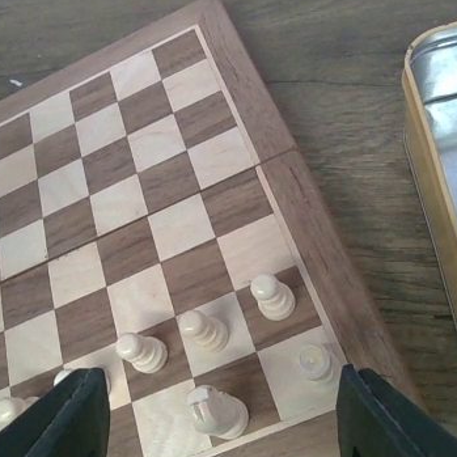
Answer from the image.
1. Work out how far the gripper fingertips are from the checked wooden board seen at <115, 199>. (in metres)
0.200
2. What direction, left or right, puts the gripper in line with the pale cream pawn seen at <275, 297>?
right
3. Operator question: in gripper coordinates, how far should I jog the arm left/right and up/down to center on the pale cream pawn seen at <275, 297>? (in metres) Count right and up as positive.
0.022, -0.047
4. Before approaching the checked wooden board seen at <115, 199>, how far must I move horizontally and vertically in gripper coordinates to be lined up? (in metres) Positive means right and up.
-0.058, -0.040
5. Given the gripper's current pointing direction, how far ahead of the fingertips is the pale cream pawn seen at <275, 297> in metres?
0.103
